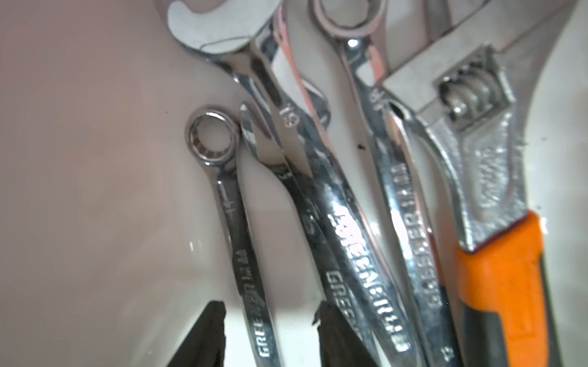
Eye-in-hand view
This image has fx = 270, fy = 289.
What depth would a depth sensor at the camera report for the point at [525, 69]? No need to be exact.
3 inches
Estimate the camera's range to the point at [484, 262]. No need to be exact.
4 inches
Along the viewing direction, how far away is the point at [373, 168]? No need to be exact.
4 inches
